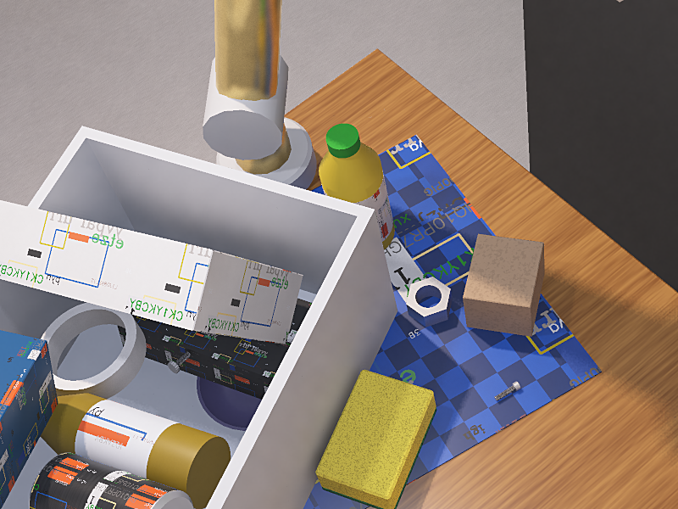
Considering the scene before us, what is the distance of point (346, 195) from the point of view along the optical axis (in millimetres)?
1110

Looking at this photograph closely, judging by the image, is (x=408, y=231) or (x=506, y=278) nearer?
(x=506, y=278)

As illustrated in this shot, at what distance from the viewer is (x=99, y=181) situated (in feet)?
3.783

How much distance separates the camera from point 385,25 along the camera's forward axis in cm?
226.3

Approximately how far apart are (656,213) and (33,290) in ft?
2.717

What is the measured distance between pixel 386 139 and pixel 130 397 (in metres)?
0.381

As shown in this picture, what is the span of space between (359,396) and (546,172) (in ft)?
2.523

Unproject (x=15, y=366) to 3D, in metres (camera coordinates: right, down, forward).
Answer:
(-0.254, 0.088, 0.945)

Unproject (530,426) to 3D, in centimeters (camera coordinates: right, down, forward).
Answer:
(17.1, 15.3, 107.2)

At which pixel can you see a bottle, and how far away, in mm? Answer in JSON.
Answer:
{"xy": [356, 176], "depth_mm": 1099}

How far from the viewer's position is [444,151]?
4.117 ft

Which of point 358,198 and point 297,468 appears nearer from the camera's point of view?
point 297,468

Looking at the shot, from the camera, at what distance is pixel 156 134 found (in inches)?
86.76

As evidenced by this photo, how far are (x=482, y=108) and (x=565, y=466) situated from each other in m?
1.159

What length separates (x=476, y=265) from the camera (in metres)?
1.106

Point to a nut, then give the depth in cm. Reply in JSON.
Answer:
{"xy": [426, 291], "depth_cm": 115.2}

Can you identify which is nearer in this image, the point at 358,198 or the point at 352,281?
the point at 352,281

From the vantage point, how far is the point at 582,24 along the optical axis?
4.647 feet

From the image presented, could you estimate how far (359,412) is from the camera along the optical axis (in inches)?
41.87
